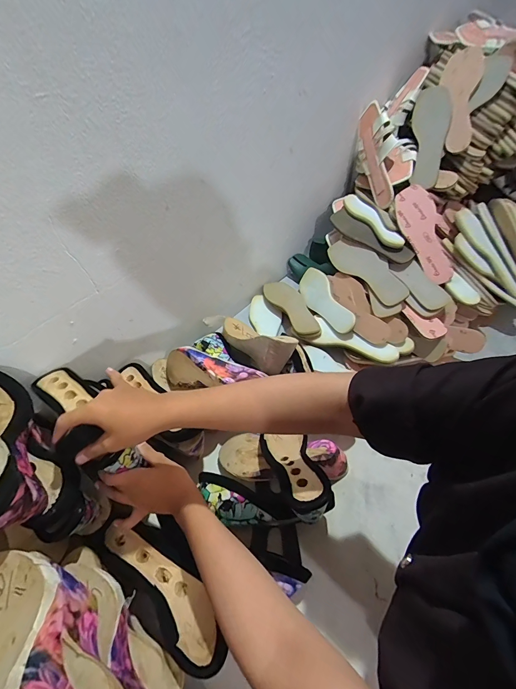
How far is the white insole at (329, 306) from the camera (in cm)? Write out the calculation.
Endpoints: (305, 272), (348, 333)
True size ~ 18.2 cm
Apparent size = sqrt((348 - 305)**2 + (333 - 272)**2) = 75 px
Focal length ~ 320 px
Depth = focal length * true size / apparent size = 320 * 18.2 / 75 = 77.7 cm
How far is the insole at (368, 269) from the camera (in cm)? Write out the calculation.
Endpoints: (333, 244), (406, 298)
True size ~ 21.5 cm
Apparent size = sqrt((406 - 333)**2 + (298 - 244)**2) = 91 px
Depth = focal length * true size / apparent size = 320 * 21.5 / 91 = 75.6 cm
